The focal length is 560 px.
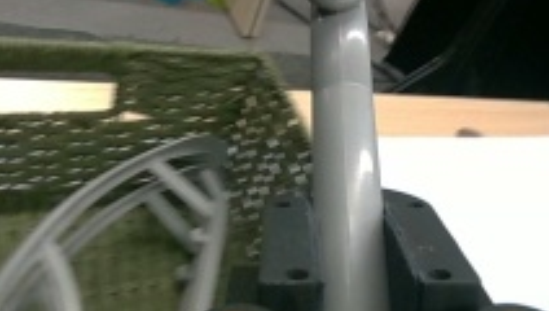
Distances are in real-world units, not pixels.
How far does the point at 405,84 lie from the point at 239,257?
1.446 meters

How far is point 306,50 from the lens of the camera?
80.69 inches

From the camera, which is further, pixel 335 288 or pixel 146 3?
pixel 146 3

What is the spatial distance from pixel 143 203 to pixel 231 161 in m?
0.068

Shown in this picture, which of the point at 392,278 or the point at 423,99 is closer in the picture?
the point at 392,278

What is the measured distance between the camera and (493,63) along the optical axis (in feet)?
5.282

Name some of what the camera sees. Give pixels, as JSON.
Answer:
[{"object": "clothes hanger", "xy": [345, 276]}]

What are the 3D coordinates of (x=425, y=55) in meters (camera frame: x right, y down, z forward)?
(0.469, -0.307, 1.745)

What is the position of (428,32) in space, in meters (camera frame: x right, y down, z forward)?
(0.462, -0.366, 1.692)

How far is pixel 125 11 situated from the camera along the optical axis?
1863 millimetres

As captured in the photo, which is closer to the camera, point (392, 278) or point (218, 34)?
point (392, 278)

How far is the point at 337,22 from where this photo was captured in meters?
0.137

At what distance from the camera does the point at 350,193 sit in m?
0.104

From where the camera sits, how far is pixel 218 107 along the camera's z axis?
0.385 m

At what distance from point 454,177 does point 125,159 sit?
1.099 feet

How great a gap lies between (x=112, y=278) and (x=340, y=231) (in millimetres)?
279

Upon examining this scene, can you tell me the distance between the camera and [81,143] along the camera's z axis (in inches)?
14.31

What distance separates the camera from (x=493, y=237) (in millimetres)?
511
